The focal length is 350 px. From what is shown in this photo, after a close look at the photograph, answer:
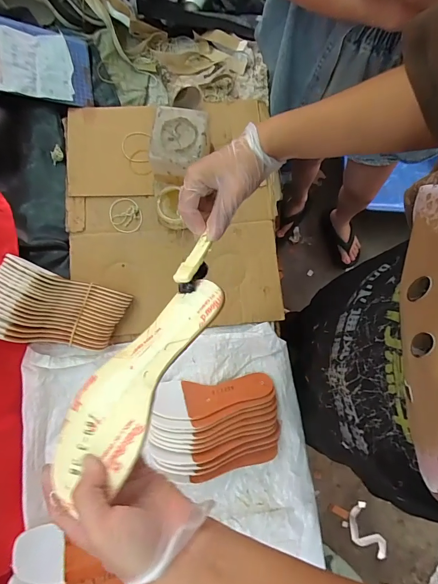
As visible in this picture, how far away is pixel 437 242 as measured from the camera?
0.733ft

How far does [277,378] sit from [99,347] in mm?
342

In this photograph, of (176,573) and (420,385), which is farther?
(176,573)

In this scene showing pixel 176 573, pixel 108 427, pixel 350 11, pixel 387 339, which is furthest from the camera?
pixel 350 11

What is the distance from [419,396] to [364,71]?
0.61 metres

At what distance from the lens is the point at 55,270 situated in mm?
718

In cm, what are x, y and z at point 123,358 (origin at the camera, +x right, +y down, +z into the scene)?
(-9.1, 6.3, 33.2)

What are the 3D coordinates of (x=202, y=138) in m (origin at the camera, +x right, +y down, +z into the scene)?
(-0.031, -0.288, 0.655)

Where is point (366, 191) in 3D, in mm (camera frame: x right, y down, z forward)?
(436, -295, 1018)

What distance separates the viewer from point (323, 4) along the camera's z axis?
1.689ft

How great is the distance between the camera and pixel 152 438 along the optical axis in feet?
1.96

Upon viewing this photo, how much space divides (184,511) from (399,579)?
1.48m

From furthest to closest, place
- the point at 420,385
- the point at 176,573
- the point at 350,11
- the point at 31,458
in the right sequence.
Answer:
the point at 31,458
the point at 350,11
the point at 176,573
the point at 420,385

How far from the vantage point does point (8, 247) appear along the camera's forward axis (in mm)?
688

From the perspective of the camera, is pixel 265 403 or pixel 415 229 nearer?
pixel 415 229

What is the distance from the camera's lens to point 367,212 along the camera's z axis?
133.8 centimetres

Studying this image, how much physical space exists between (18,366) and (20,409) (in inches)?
3.02

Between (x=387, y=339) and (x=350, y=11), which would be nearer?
(x=387, y=339)

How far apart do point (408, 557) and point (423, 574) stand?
0.229 ft

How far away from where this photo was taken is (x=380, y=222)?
136.0cm

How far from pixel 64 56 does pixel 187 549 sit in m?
0.89

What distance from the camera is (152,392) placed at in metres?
0.31

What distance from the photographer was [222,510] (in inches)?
25.20
